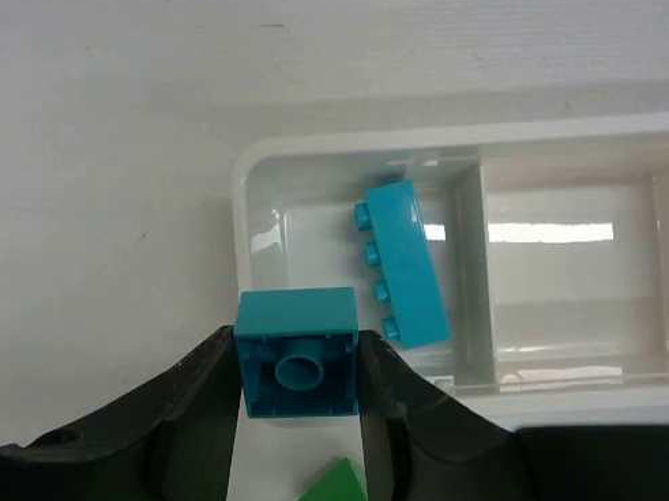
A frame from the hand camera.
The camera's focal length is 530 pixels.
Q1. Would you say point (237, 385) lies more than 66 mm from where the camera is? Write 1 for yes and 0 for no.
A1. 1

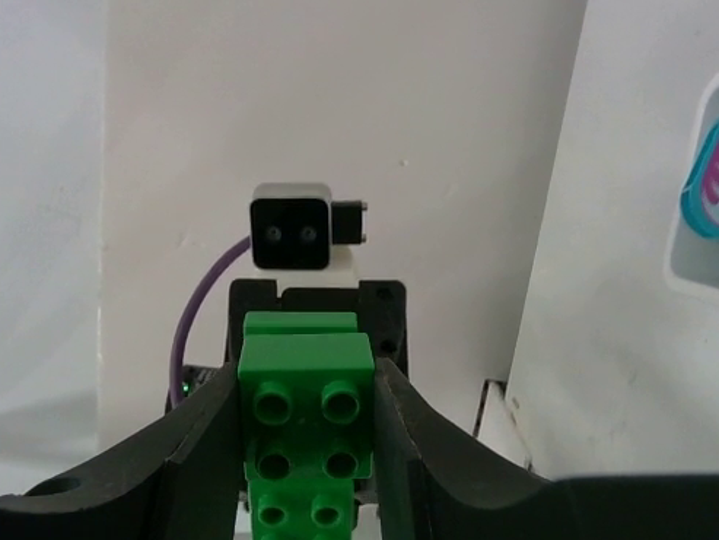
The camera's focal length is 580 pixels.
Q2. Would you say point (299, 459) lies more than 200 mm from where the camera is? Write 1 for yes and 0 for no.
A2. 0

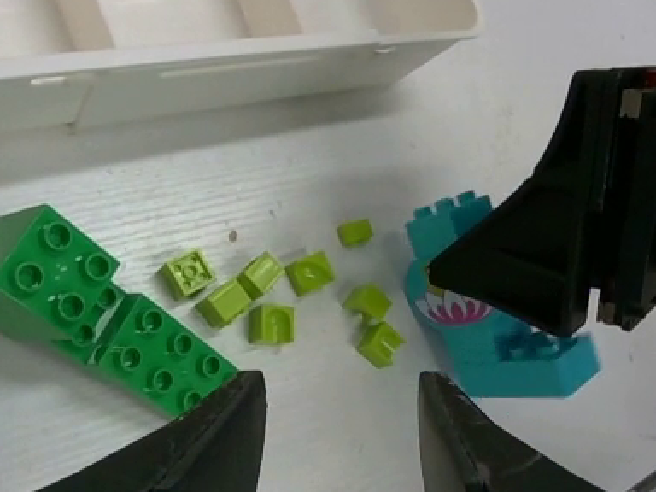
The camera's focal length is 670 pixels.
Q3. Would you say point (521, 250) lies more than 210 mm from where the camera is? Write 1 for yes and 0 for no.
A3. 1

